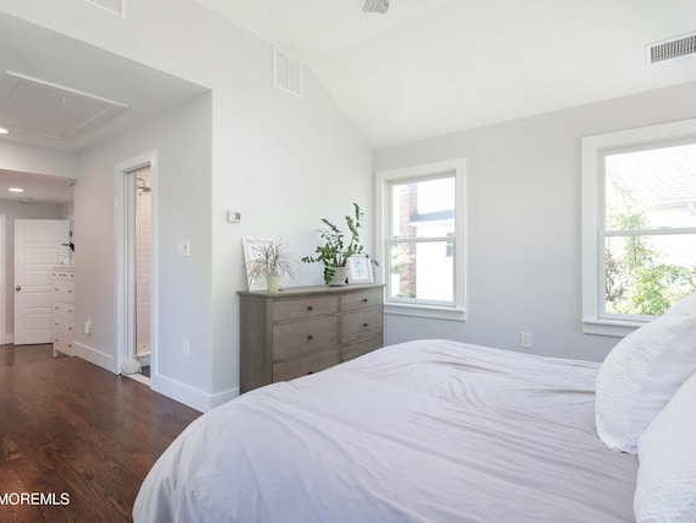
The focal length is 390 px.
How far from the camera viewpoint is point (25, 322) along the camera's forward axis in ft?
18.2

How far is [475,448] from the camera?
3.24ft

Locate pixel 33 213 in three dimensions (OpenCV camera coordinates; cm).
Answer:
(-517, -78, 623)

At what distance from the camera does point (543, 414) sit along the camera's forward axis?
1.23 meters

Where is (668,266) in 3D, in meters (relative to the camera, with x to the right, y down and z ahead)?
(2.46, 0.04, 3.03)

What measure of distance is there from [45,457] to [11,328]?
489 centimetres

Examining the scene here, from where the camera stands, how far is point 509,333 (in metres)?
3.59

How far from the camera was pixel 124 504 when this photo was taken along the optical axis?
1.80m

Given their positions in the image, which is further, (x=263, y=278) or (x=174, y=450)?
(x=263, y=278)

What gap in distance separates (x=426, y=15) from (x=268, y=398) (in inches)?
119

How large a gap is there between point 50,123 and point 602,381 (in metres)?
4.48

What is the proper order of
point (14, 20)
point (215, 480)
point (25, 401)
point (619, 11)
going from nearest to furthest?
point (215, 480) < point (14, 20) < point (619, 11) < point (25, 401)

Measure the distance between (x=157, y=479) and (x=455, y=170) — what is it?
3.58 meters

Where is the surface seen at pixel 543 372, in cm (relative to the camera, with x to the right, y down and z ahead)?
(83, 47, 165)

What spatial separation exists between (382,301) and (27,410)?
122 inches

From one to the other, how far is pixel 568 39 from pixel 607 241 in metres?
1.59

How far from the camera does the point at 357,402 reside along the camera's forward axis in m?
1.28

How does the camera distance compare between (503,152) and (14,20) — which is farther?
(503,152)

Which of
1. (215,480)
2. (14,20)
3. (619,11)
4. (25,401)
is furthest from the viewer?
(25,401)

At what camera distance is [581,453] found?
0.98m

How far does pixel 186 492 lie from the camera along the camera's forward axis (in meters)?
1.01

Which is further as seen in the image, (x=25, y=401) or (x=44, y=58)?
(x=25, y=401)

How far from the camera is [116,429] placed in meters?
2.58
